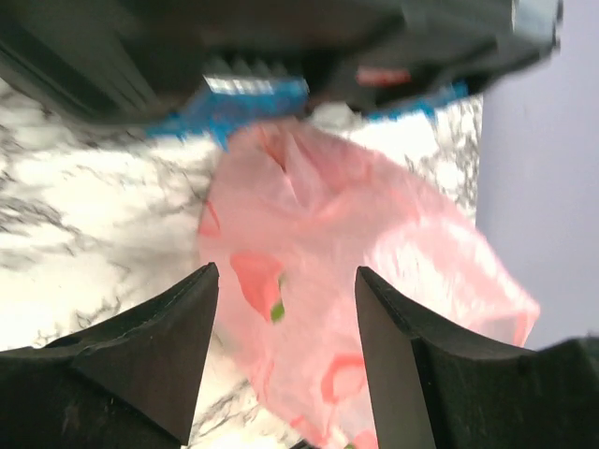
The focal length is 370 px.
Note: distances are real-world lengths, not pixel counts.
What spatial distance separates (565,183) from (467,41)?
23.15 inches

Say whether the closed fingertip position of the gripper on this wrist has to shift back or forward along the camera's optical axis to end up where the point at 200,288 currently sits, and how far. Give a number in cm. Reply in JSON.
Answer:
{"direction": "back", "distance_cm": 2.8}

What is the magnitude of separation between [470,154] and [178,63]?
2.291 feet

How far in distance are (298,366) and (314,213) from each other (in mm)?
104

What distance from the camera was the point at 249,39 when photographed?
0.483 ft

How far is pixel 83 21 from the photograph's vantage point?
0.114m

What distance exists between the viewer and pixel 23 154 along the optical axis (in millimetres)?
234

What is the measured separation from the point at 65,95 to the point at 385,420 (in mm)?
174

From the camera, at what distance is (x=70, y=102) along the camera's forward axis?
158mm

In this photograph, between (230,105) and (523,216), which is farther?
(523,216)

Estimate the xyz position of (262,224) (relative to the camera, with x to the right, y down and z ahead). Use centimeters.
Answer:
(-2.8, -0.3, 26.5)

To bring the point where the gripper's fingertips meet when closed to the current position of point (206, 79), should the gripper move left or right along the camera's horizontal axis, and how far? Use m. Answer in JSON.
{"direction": "left", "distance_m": 0.035}

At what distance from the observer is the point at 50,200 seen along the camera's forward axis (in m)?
0.247

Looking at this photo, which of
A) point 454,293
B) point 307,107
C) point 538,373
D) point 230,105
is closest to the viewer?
point 538,373

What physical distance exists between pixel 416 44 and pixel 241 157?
0.153m

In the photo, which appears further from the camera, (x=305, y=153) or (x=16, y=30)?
(x=305, y=153)

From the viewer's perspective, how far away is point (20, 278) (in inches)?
9.43

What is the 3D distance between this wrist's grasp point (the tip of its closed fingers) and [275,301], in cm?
11.2

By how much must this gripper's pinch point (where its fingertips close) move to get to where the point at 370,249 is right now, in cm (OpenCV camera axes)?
(4.7, -0.7, 6.9)

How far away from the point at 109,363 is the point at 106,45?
0.107 m

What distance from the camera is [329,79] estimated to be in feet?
0.650

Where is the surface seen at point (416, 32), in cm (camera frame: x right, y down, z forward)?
(5.5, -9.5, 17.5)

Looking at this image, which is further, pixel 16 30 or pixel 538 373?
pixel 16 30

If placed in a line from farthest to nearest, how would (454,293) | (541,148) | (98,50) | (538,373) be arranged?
(541,148) → (454,293) → (98,50) → (538,373)

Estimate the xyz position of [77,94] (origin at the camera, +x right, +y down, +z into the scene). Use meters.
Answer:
(-0.094, -0.057, 0.152)

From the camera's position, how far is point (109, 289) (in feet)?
0.916

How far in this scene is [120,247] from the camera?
282 millimetres
